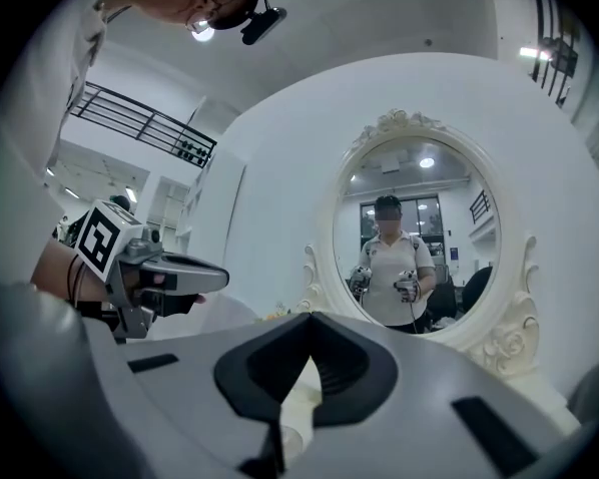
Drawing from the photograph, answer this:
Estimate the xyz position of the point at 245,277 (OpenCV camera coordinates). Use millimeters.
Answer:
(-269, 187, 723)

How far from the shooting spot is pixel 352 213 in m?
0.452

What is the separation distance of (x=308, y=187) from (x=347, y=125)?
1.038 feet

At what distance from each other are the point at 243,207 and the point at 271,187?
0.270 metres

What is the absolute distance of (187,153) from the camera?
2.233 m

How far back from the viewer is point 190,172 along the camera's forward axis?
2.279 metres

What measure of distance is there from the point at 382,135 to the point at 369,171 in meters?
0.124

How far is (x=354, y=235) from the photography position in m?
0.433

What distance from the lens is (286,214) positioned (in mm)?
615

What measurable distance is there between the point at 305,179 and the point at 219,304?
0.836 meters

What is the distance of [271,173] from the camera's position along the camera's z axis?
2.577 ft

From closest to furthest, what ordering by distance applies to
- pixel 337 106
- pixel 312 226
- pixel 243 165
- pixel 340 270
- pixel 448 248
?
pixel 448 248, pixel 340 270, pixel 312 226, pixel 337 106, pixel 243 165

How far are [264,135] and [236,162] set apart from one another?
1.011 ft

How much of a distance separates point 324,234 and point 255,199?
0.540 metres

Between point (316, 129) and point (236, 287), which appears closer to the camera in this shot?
point (316, 129)

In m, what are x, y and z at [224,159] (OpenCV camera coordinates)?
(-0.546, -0.576, 0.965)

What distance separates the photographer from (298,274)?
49.8 cm

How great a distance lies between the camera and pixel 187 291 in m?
0.129

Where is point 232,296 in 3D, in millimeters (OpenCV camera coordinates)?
(-373, 314, 776)

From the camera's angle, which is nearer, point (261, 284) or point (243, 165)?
point (261, 284)

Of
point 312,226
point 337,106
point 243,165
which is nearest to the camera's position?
point 312,226

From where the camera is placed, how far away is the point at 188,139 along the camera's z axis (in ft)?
7.387

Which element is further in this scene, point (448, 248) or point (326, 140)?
point (326, 140)
